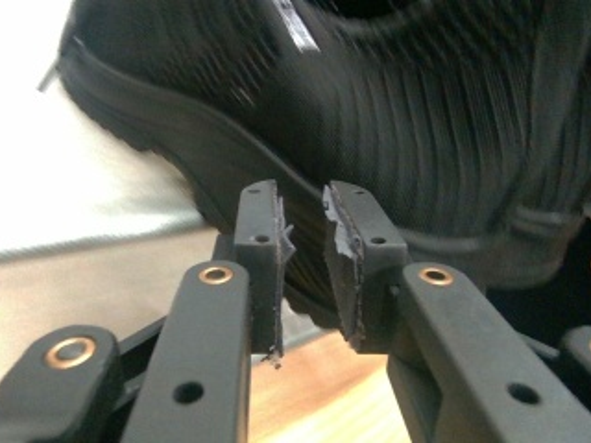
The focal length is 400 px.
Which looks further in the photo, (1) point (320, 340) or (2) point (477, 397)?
(1) point (320, 340)

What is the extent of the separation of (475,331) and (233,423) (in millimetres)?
39

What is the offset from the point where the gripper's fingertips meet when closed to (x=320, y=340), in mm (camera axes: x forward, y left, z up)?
(280, -19, -110)

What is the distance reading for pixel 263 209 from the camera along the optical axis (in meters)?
0.099

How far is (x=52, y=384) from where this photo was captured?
51 mm

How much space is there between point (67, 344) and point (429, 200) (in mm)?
114

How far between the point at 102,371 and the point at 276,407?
0.979ft

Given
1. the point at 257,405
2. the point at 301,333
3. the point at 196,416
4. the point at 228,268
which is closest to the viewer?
the point at 196,416

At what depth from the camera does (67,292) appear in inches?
12.18

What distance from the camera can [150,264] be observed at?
363mm

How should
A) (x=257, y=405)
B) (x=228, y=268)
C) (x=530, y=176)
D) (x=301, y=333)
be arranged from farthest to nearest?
(x=301, y=333)
(x=257, y=405)
(x=530, y=176)
(x=228, y=268)

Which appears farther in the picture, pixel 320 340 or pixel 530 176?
pixel 320 340

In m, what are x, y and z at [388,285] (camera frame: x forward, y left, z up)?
(0.085, -0.019, -0.013)

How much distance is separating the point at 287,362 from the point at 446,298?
311 mm

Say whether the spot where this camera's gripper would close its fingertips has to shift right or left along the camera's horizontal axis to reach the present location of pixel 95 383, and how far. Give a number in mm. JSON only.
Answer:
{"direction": "left", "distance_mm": 32}

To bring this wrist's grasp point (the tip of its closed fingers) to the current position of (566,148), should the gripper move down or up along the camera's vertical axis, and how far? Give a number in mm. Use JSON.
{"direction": "up", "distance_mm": 33}

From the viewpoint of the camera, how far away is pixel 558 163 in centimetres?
15.3

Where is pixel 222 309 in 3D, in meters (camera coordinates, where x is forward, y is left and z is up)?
(0.066, 0.012, -0.015)

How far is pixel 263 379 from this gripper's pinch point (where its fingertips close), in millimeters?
257

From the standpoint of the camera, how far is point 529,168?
0.474ft

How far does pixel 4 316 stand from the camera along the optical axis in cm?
27.6

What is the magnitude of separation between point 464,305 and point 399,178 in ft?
0.234

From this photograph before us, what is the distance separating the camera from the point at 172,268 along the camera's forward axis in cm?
37.3

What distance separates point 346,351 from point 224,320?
14.16 inches

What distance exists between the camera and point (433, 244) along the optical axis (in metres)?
0.139

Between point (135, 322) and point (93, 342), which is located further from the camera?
point (135, 322)

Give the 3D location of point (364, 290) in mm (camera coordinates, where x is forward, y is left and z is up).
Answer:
(85, -14, -15)
